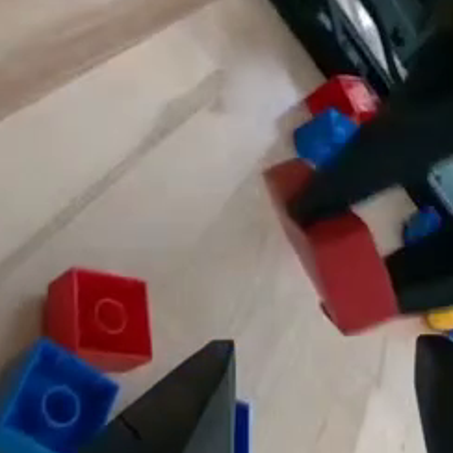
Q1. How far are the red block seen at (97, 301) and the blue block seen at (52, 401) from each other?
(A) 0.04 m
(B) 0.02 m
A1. A

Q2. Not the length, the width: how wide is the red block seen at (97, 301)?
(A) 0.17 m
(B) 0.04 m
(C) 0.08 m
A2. B

